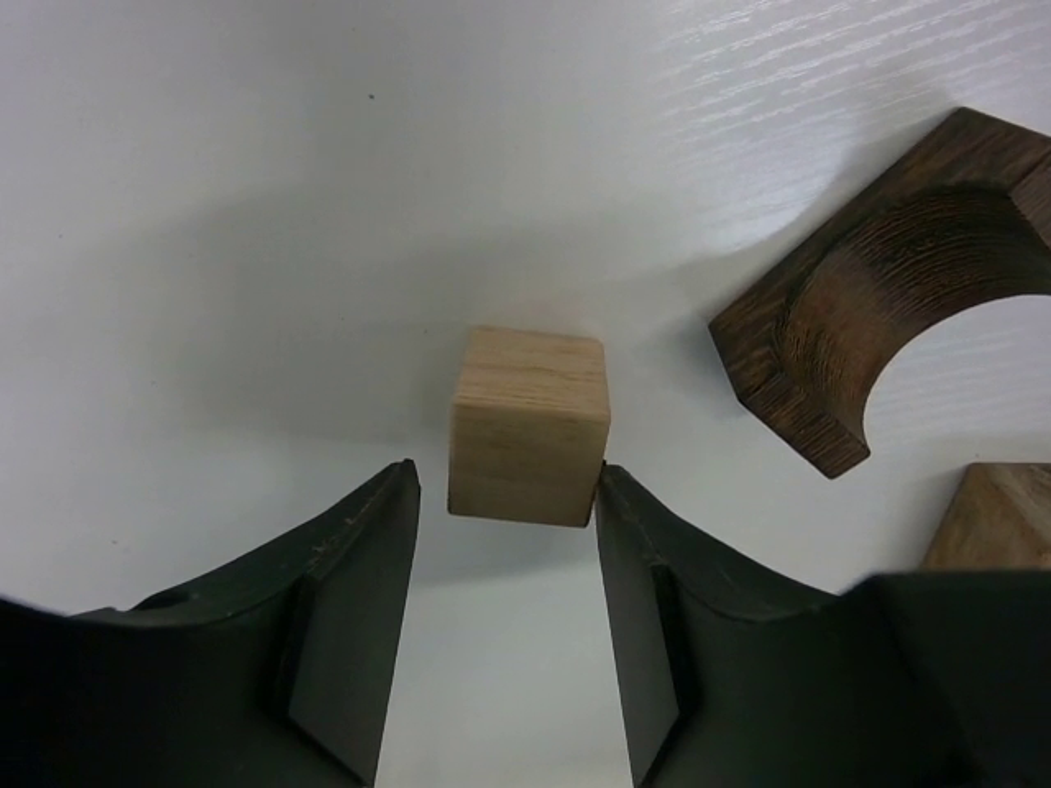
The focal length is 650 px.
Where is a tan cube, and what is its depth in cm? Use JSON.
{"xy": [531, 403], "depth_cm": 12.5}
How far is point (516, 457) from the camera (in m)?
0.130
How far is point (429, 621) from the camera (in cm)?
20.1
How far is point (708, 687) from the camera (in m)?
0.057
